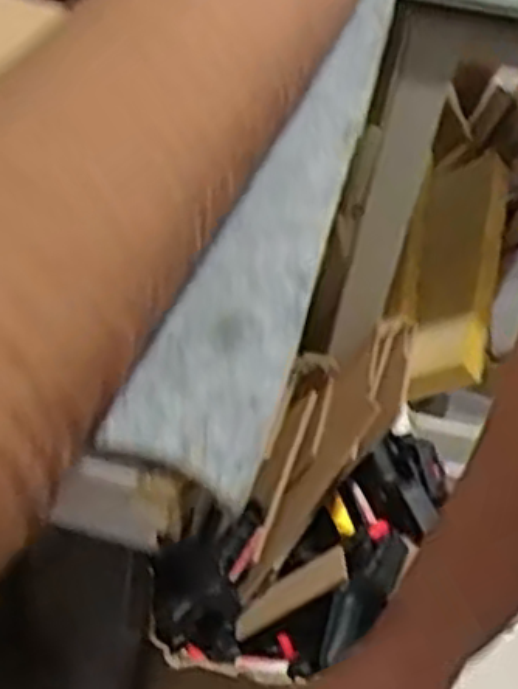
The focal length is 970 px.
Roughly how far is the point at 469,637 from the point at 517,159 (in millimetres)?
1123

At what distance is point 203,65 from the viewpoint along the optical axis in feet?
1.502

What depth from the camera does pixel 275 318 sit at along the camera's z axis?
0.495 metres

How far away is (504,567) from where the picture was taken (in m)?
0.452

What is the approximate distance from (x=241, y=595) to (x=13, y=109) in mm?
640

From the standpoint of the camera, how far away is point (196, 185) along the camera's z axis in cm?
43.2

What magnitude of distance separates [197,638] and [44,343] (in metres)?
0.637

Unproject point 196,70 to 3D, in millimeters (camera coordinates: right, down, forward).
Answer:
(-30, -127, 448)

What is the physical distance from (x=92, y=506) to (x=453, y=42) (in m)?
0.641

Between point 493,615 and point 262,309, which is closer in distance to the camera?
point 493,615

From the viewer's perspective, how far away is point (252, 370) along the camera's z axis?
463 millimetres

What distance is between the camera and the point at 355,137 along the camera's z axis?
66.4cm

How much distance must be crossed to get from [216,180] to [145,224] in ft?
0.258

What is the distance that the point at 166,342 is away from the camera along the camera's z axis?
465mm

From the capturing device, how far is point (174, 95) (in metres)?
0.424

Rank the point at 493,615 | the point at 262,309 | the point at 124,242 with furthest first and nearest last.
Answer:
the point at 262,309 > the point at 493,615 > the point at 124,242

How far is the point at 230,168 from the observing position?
0.479 metres

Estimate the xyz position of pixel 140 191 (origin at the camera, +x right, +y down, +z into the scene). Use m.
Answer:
(-0.049, -0.062, 0.392)

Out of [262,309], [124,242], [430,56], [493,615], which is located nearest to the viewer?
[124,242]

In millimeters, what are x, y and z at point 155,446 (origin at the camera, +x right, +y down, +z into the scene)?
(-44, 43, 410)

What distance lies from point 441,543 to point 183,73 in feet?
0.798
